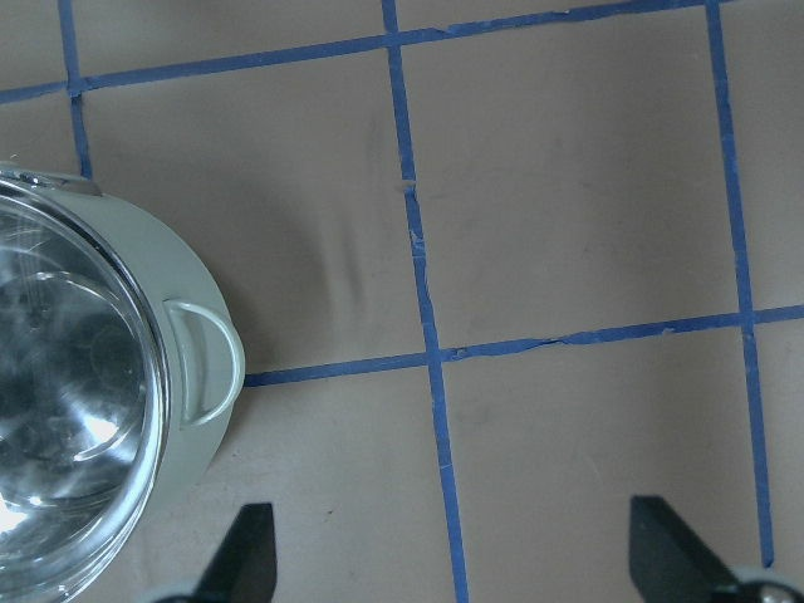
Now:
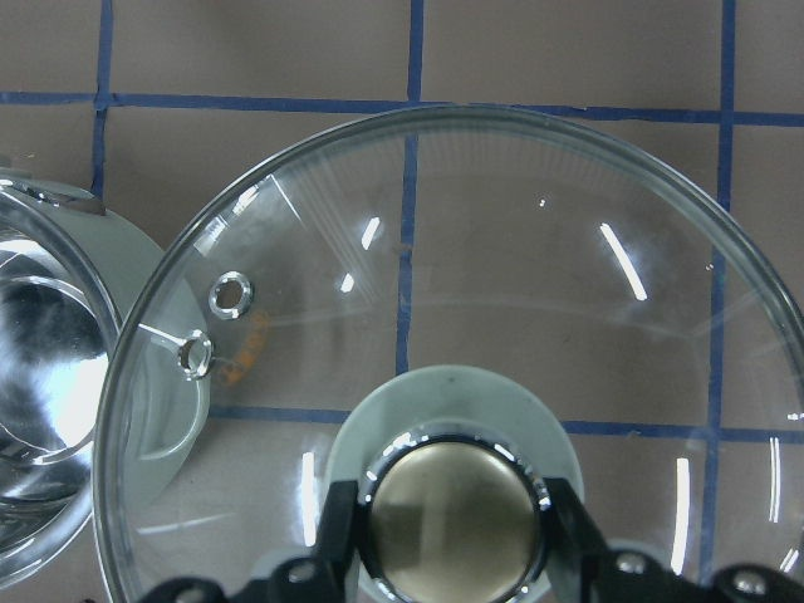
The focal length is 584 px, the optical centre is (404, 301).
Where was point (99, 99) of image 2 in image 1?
[72, 86]
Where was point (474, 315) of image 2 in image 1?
[489, 241]
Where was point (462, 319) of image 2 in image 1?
[479, 247]
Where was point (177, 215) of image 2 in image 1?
[173, 191]
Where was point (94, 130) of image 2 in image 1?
[72, 118]
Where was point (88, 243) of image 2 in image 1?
[92, 218]
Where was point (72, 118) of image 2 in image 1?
[47, 111]
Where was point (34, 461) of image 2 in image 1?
[74, 458]
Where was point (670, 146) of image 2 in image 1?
[659, 36]
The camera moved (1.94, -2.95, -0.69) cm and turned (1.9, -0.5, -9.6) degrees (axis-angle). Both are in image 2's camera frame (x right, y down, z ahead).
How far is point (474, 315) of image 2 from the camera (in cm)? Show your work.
Same point in image 1: (489, 241)
Lens distortion: small
With the camera's turn undone = (489, 241) rotated by (-1.9, 0.5, 9.6) degrees = (501, 276)
Shift in y = 276 - 315 = -39 px
Pixels from centre = 276 - 301 = -25 px
Depth = (focal length × move down - pixels from centre × move ahead) / shift = (584 × (-2.95) - (-25) × (-0.69)) / (-39) = (-1722.8 - 17.25) / (-39) = -1740.05 / (-39) = 44.6 cm
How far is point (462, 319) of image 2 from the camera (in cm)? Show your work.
Same point in image 1: (479, 247)
Lens distortion: small
With the camera's turn undone = (479, 247) rotated by (-1.9, 0.5, 9.6) degrees = (490, 280)
Shift in y = 280 - 319 = -39 px
Pixels from centre = 280 - 301 = -21 px
Depth = (focal length × move down - pixels from centre × move ahead) / shift = (584 × (-2.95) - (-21) × (-0.69)) / (-39) = (-1722.8 - 14.49) / (-39) = -1737.29 / (-39) = 44.5 cm
